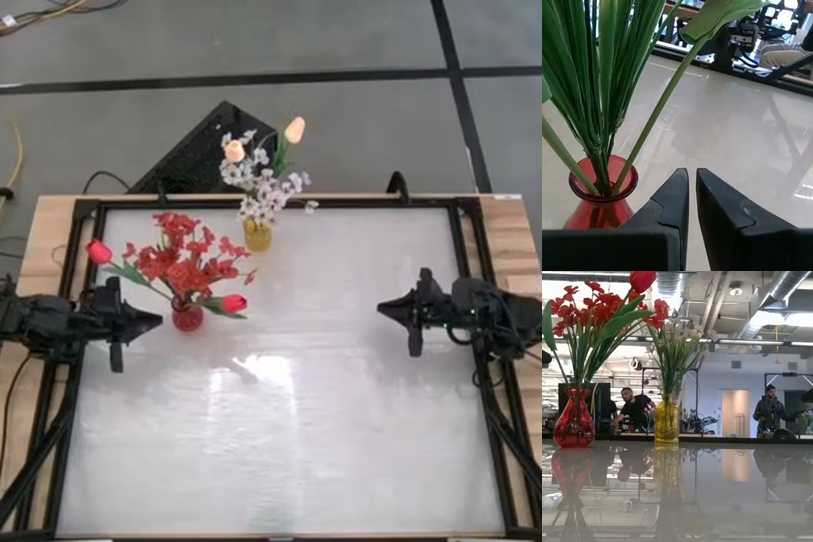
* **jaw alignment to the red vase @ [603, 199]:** 0.051 m left; 0.032 m down
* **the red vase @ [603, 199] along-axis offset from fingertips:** 0.031 m
